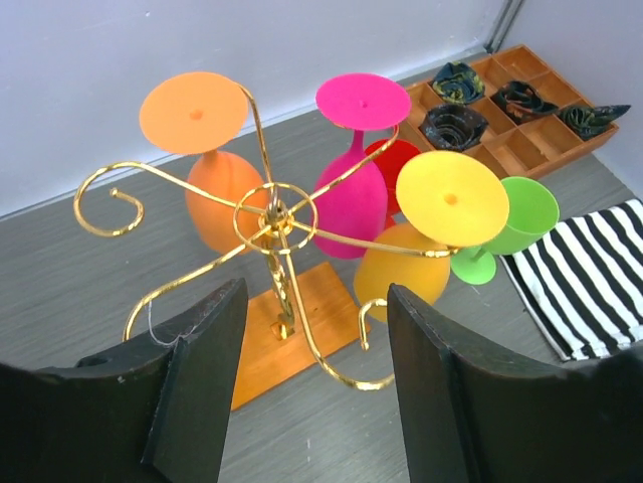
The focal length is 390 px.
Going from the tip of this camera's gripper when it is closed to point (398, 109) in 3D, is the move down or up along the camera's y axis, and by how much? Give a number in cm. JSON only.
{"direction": "up", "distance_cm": 12.0}

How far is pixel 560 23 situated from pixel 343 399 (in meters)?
0.799

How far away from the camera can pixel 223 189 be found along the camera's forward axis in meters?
0.335

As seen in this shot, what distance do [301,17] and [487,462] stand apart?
2.210 feet

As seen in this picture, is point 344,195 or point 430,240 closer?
point 430,240

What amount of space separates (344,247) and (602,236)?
19.74 inches

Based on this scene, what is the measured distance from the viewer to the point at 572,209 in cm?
67.7

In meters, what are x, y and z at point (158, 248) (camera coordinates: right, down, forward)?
(-0.250, 0.007, 0.601)

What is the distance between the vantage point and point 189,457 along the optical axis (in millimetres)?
86

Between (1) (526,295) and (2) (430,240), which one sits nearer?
(2) (430,240)

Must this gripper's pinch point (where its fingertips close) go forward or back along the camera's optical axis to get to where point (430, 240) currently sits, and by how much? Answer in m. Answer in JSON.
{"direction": "forward", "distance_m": 0.148}

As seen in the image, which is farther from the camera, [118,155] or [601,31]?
[601,31]

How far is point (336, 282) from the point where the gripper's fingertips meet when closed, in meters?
0.422

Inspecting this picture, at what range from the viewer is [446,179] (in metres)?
0.266

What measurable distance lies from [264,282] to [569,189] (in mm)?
560

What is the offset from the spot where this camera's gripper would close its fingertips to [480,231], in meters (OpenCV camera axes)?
(0.102, -0.024, 0.097)

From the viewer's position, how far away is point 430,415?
90 mm

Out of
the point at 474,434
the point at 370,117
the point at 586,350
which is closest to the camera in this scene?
the point at 474,434

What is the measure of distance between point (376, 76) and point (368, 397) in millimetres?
392

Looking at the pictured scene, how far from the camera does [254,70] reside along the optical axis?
2.132 ft

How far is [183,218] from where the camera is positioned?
0.628 metres

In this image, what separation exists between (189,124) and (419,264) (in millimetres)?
201

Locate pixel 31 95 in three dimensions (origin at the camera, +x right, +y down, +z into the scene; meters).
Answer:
(-0.379, -0.194, 0.508)

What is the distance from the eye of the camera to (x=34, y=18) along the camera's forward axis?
446 mm

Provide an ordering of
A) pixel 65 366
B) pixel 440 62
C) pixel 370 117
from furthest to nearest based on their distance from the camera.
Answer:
pixel 440 62
pixel 65 366
pixel 370 117

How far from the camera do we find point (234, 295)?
12.8cm

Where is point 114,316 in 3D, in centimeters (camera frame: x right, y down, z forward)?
(-29.2, 10.3, 54.9)
